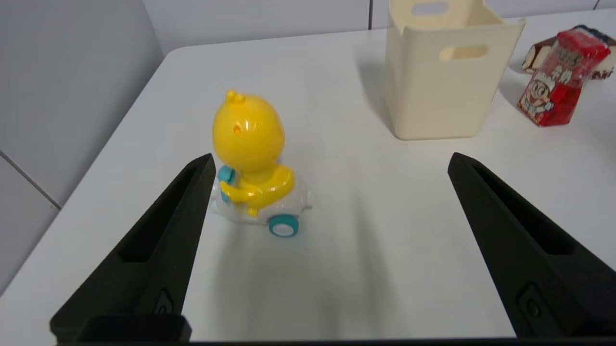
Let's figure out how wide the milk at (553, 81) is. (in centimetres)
Probably around 4.6 cm.
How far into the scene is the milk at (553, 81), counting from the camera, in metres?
Roughly 0.318 m from the viewpoint.
